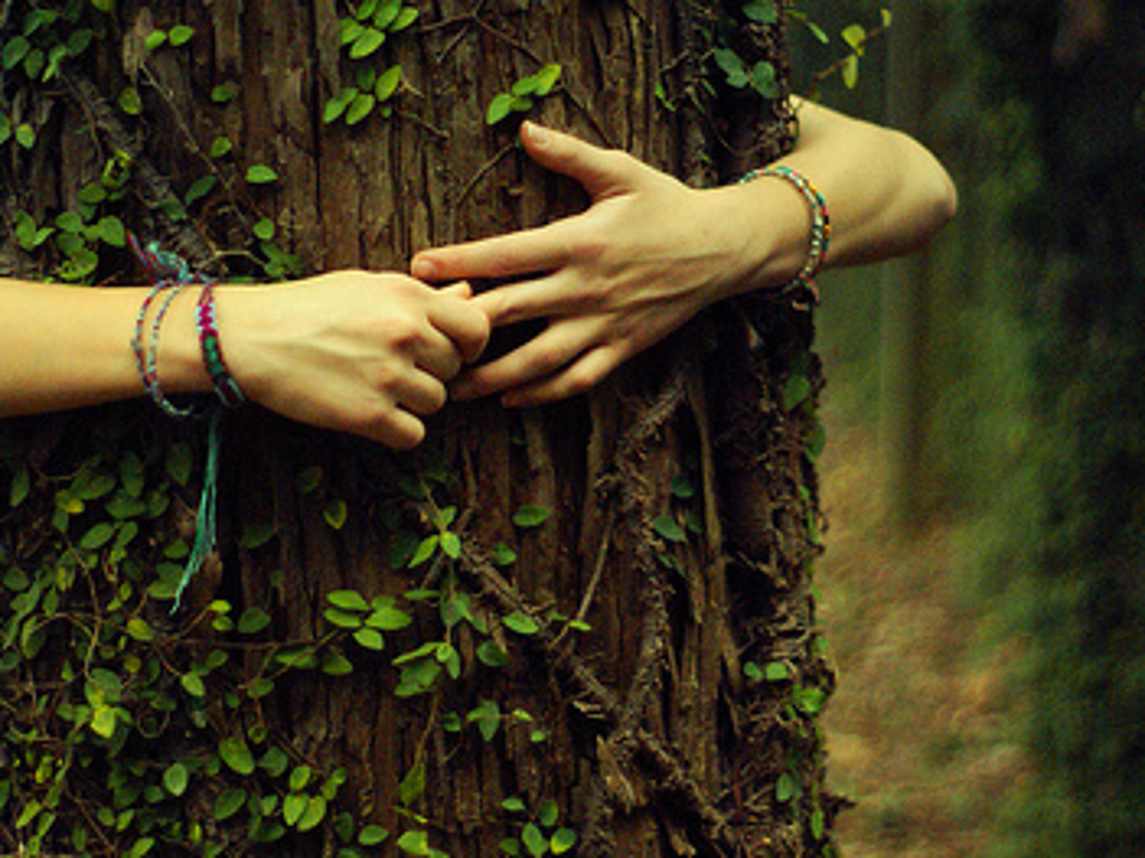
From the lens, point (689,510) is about 0.879 m away.
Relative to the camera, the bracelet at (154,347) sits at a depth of 0.775 m.
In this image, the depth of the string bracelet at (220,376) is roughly 0.773 m.
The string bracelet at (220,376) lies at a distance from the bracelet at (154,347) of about 0.031 m.
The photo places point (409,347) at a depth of 0.774 m.
